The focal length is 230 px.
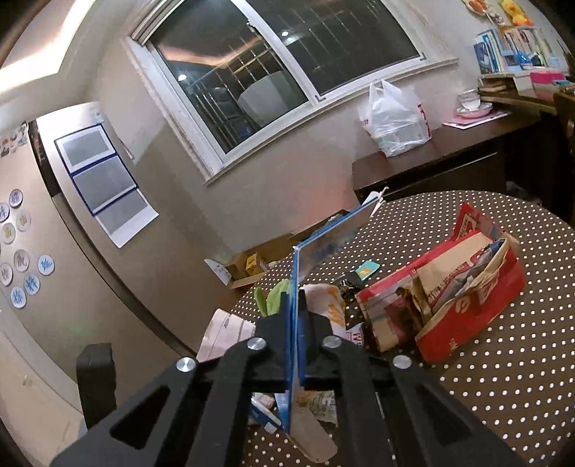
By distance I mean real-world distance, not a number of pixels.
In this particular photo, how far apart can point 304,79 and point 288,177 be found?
565 mm

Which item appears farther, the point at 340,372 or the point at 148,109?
the point at 148,109

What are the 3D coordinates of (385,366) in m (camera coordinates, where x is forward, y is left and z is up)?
(0.063, -0.034, -0.046)

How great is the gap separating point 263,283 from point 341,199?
90.3cm

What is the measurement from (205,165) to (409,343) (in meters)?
1.38

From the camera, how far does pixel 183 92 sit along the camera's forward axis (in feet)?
3.91

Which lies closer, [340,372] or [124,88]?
[340,372]

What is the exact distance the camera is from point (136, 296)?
2.473ft

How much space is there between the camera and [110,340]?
1.895 feet

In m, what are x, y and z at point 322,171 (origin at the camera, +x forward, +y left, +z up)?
(1.147, -0.183, 0.327)

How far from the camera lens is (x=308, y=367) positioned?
0.07 metres

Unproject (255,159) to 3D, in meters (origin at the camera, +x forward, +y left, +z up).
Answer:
(1.206, 0.181, 0.415)

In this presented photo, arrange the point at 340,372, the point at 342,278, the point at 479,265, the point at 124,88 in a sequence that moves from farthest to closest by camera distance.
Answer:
1. the point at 124,88
2. the point at 342,278
3. the point at 479,265
4. the point at 340,372

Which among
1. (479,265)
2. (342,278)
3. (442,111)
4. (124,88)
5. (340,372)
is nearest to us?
(340,372)

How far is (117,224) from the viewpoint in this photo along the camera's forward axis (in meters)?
0.78

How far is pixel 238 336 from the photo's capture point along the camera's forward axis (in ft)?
0.79

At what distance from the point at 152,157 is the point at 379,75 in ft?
5.03

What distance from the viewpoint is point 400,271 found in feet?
0.76

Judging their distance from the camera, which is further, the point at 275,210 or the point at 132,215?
the point at 275,210

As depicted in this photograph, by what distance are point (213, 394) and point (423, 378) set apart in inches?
2.53

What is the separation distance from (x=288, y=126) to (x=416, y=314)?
109.7 centimetres

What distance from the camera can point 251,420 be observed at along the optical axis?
169 mm

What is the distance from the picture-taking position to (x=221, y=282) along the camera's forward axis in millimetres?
1226
